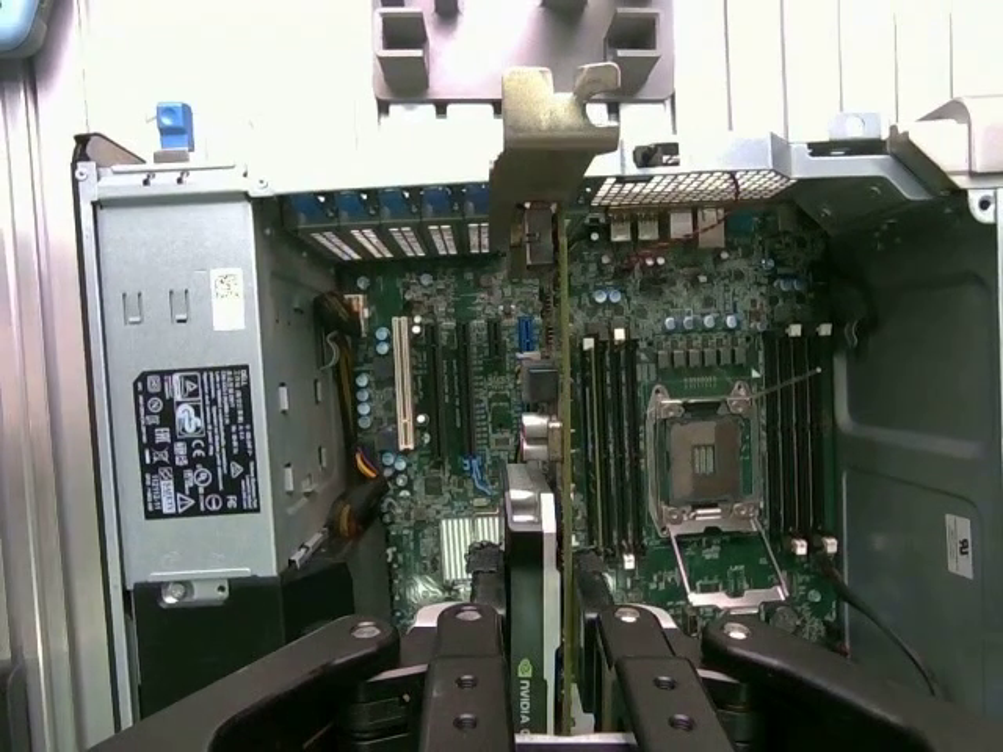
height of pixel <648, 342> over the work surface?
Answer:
17 mm.
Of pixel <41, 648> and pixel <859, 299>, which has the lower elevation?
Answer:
Pixel <41, 648>.
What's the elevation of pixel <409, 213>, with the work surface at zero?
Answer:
128 mm.
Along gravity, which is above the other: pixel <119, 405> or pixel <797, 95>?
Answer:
Pixel <119, 405>.
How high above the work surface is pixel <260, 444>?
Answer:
162 mm.
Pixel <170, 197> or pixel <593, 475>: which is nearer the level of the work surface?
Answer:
Pixel <593, 475>.
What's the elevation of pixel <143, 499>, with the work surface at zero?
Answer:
164 mm.
